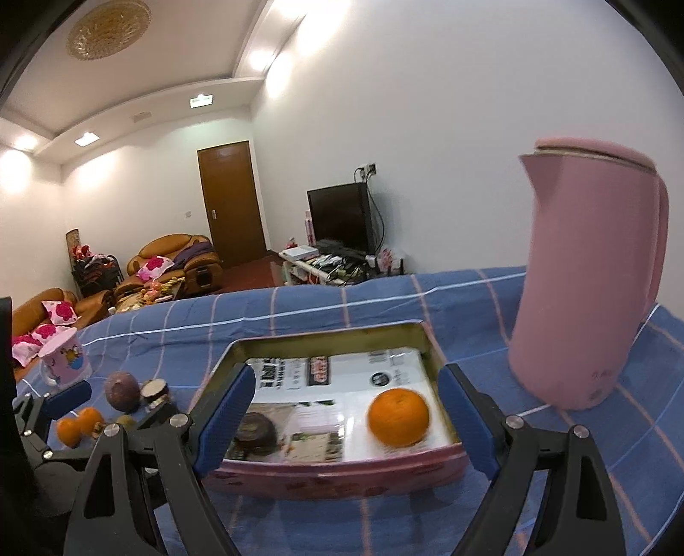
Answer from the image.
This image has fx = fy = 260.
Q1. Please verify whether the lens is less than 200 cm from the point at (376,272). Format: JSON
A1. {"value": true}

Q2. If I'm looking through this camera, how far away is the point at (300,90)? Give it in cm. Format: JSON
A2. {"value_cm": 193.9}

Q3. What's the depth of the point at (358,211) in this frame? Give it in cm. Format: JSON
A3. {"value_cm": 153.1}

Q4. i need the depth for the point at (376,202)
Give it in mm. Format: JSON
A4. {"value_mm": 1578}

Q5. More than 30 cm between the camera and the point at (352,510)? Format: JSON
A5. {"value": false}

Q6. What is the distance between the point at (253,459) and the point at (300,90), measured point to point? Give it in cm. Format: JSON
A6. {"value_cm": 276.0}

